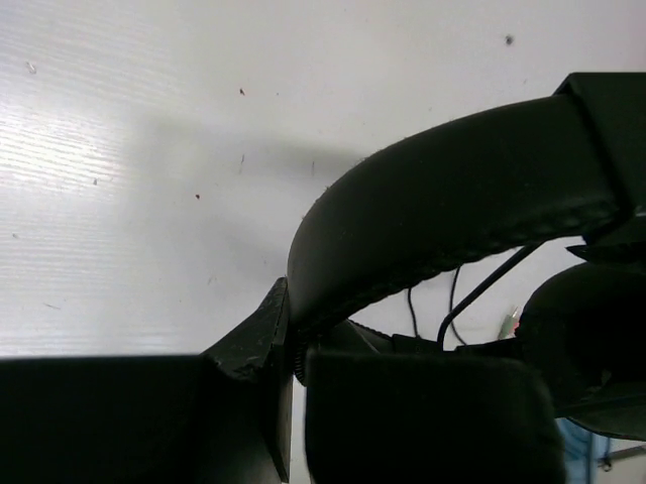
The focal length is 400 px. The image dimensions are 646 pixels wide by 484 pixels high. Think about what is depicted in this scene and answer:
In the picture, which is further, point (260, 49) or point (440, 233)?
point (260, 49)

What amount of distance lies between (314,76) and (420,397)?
1.141 ft

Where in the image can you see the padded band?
(454, 202)

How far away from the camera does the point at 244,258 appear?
1.139ft

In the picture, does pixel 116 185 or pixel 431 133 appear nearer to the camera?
pixel 431 133

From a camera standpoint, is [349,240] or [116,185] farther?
[116,185]

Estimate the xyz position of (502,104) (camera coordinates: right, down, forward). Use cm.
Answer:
(19.7, -15.5, 43.2)

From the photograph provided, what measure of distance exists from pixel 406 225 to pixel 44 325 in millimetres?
321

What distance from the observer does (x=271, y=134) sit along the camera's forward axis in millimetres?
336

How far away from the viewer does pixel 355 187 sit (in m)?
0.084

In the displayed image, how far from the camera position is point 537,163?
6.4 cm

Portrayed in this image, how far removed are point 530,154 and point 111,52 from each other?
0.307 meters

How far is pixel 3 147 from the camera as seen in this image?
0.865 ft

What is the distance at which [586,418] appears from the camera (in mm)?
159

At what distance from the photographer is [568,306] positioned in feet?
0.551

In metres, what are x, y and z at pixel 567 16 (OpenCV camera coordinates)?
(0.279, -0.262, 0.447)

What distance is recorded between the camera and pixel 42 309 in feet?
0.956

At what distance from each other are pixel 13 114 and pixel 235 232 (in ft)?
0.562
